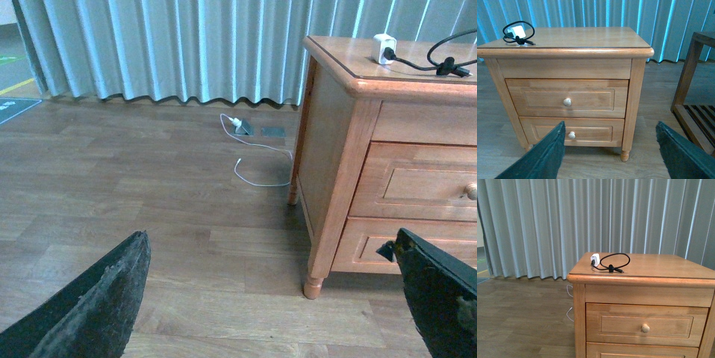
What's the sideways correction so the jaws line up with the drawer near (567, 98)? Tell me briefly.
Close to 10.1 cm left.
Tell me the distance between the camera and the nightstand near (636, 93). Tell me briefly.
Roughly 44.8 cm.
Compute the distance along the gripper's forward axis from the finger tips to the drawer near (567, 98). Answer in a sentence.
I'd say 31.9 cm.
What's the horizontal offset of the nightstand near (636, 93) from the tool tip in this view? Tell me briefly.
For the nightstand near (636, 93): 11.4 cm right.
